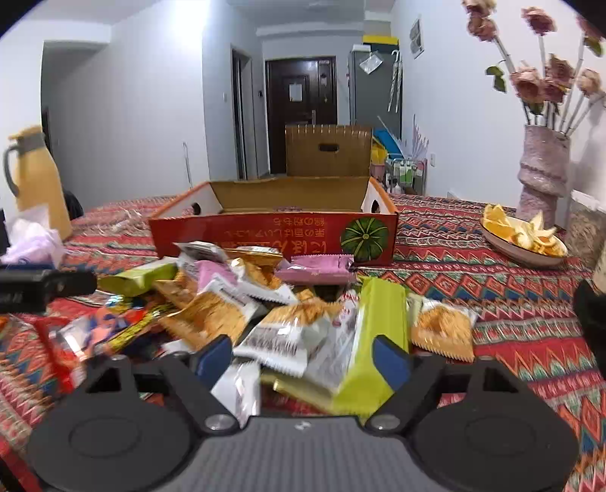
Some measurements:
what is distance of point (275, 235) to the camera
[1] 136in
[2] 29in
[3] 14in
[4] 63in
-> 3
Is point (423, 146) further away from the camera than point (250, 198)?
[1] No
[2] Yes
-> 2
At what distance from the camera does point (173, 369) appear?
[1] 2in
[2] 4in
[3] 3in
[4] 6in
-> 3
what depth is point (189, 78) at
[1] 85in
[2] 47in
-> 1
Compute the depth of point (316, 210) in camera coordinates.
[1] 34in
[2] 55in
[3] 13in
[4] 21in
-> 4
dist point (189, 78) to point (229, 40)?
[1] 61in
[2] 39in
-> 2
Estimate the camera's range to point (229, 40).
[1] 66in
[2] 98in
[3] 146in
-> 2
